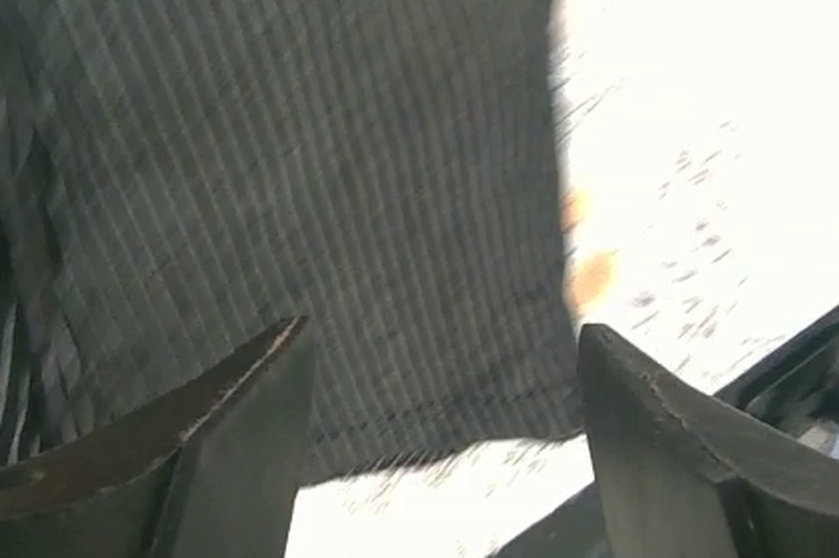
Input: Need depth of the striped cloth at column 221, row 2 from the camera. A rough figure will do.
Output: approx. 18 cm
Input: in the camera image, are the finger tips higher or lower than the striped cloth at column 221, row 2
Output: lower
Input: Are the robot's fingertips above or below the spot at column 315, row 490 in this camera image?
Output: above
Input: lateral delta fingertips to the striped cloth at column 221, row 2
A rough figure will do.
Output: left: 5 cm
